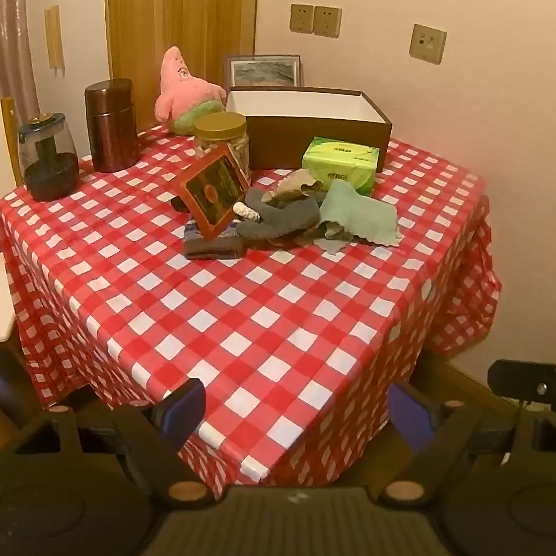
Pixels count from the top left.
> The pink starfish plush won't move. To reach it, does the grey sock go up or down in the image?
up
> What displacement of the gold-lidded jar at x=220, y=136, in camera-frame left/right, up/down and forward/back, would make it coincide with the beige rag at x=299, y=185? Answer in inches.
right: 5.1 inches, down: 3.9 inches and back: 1.2 inches
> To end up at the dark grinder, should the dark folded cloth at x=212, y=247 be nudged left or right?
left
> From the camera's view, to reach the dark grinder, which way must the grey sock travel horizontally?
left
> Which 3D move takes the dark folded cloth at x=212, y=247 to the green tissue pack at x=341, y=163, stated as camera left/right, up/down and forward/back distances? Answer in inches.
right: 7.8 inches, up: 6.4 inches and forward: 4.0 inches
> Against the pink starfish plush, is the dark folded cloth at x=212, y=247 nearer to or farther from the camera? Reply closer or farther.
closer
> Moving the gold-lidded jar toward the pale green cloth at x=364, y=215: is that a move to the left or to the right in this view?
right
